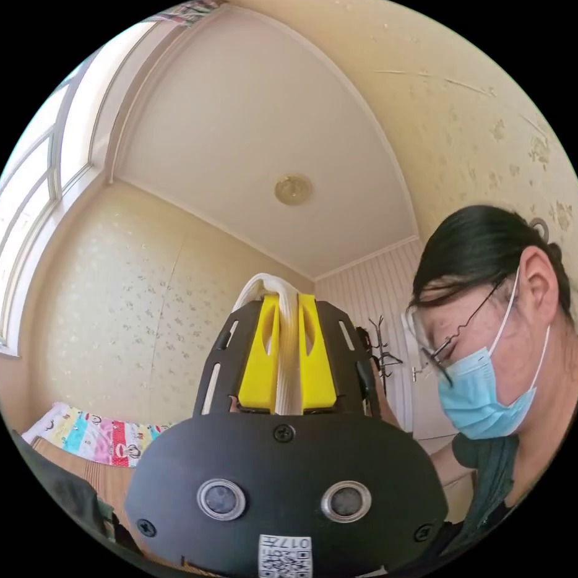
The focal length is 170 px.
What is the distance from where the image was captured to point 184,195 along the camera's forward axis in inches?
91.02

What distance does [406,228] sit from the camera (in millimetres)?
3165

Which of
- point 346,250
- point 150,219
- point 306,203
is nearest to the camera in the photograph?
point 150,219

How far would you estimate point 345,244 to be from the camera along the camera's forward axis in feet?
11.903

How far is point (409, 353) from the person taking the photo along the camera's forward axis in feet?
8.722

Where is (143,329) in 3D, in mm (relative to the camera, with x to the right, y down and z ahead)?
(-1697, 448, 1584)

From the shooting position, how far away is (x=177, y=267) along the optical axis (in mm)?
2161

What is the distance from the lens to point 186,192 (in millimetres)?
2280

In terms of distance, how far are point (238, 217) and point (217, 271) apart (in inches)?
40.35

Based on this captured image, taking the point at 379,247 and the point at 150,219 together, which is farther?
the point at 379,247

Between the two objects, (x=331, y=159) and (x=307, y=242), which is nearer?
(x=331, y=159)

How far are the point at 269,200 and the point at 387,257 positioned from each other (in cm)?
297.0

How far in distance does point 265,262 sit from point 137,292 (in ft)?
8.086

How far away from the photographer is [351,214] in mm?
2941

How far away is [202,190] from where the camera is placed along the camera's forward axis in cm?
231.5

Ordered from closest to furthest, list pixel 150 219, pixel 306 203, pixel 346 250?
pixel 150 219, pixel 306 203, pixel 346 250

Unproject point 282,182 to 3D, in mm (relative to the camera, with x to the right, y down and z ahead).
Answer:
(-104, -1622, 2399)

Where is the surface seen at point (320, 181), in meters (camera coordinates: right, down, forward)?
(0.486, -1.669, 2.402)

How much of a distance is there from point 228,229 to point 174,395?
2.785 m

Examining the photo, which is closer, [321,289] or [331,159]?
[331,159]

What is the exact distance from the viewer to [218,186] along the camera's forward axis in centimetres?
232.1

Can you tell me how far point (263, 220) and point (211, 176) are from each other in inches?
46.32

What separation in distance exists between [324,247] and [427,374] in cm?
327.0
